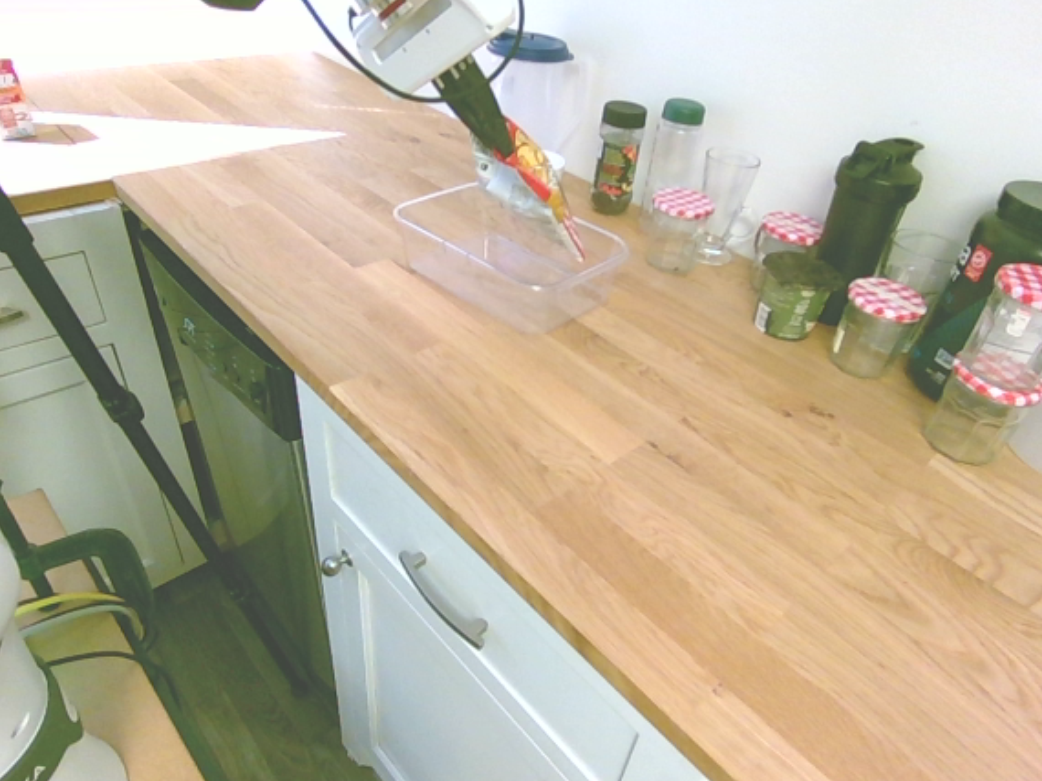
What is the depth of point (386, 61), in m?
0.714
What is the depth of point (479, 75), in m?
0.687
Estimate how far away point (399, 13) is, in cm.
65.6
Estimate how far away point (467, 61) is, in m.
0.673
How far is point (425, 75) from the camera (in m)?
0.696
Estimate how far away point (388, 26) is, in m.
0.677
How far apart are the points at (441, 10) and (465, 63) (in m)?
0.057
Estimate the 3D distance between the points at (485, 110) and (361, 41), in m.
0.147
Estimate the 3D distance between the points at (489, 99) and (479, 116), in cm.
1.8
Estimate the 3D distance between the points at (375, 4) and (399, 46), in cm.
4.5
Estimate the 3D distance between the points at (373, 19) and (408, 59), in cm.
4.7
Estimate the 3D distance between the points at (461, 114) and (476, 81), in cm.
3.9
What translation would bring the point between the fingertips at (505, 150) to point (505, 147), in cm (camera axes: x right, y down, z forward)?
0.0, 0.0, -1.0
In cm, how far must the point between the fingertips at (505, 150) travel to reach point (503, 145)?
1.2
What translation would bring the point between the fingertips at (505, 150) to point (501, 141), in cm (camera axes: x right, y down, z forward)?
-0.3, -0.4, -1.4
